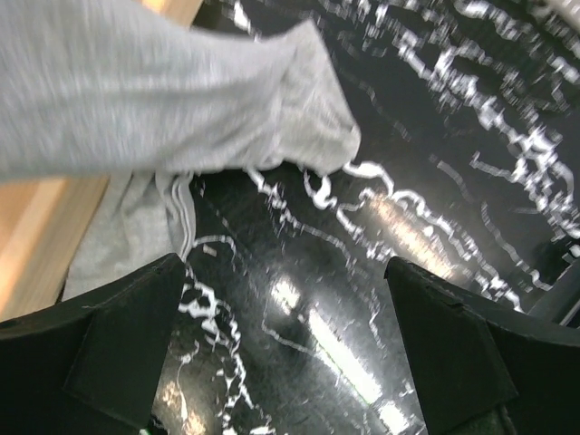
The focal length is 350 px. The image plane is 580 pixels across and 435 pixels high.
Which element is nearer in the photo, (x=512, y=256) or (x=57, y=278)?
(x=57, y=278)

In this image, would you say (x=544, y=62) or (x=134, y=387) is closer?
(x=134, y=387)

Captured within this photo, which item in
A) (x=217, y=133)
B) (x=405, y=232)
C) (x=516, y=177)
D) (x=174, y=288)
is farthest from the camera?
(x=516, y=177)

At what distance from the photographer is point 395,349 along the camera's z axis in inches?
10.41

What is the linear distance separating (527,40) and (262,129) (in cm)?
31.0

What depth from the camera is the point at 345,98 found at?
313 mm

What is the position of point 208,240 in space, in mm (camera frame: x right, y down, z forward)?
(-63, 15, 269)

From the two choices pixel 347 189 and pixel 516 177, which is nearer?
pixel 347 189

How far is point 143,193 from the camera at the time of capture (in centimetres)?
25.9

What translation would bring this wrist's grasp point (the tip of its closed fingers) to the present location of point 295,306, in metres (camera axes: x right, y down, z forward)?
(0.005, 0.045, 0.115)

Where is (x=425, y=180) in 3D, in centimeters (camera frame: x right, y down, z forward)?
(11.5, -3.4, 30.2)

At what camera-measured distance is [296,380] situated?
0.824 ft

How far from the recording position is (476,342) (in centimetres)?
8.2

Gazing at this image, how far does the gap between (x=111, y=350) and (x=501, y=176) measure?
33.0cm

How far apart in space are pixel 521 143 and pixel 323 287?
0.231 m

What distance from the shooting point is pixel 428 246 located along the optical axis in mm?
288

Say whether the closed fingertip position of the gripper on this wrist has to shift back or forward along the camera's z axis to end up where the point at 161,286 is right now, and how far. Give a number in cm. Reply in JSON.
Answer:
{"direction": "back", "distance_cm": 2.6}

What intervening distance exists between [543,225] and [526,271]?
4.6 cm

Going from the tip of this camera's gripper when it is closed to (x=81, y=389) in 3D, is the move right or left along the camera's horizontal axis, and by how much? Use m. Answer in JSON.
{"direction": "left", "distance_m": 0.044}

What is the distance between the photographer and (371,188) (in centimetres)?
29.5

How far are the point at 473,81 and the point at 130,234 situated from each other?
1.092ft

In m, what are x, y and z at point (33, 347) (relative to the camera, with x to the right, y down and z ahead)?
(-0.046, 0.022, 0.062)

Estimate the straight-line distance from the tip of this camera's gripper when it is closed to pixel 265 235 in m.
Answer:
0.127

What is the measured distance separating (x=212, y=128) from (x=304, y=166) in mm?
108

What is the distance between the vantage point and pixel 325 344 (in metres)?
0.259

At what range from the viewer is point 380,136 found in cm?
30.8

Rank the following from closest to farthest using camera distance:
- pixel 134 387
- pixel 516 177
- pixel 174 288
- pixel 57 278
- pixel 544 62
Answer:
pixel 134 387, pixel 174 288, pixel 57 278, pixel 516 177, pixel 544 62
